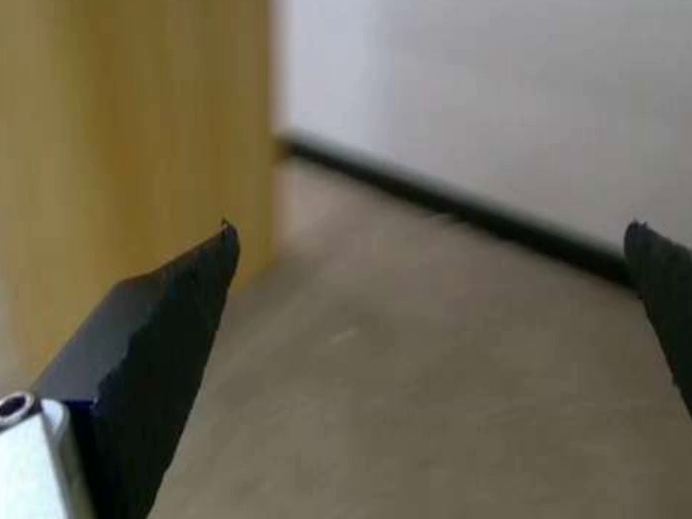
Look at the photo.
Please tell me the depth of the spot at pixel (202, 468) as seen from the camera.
563 mm, roughly.

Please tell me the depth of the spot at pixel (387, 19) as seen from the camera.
896 mm, roughly.

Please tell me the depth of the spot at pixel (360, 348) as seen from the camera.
715 mm, roughly.

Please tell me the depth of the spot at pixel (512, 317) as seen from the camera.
785 mm, roughly.

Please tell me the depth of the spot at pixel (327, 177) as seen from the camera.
1098 mm, roughly.

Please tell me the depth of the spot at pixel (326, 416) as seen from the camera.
624 mm, roughly.

